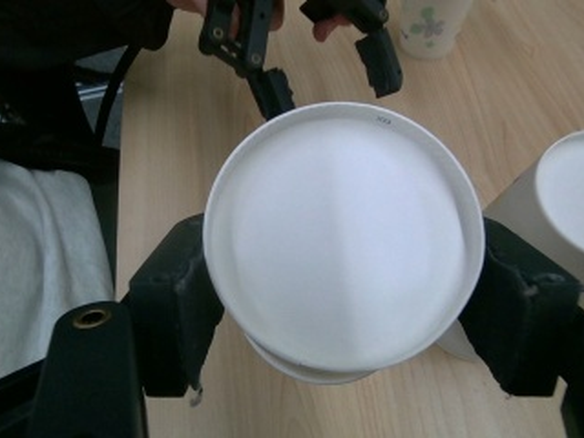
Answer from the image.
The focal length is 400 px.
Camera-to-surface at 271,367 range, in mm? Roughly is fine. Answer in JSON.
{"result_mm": 283}
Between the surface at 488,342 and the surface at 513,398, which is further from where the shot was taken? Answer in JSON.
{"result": "surface at 513,398"}
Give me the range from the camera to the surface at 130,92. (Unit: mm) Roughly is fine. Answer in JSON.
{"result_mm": 415}
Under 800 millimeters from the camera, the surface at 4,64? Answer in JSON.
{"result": true}
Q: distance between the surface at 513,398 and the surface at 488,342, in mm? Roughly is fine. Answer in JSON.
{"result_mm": 225}
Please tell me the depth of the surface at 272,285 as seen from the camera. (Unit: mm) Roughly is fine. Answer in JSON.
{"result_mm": 76}
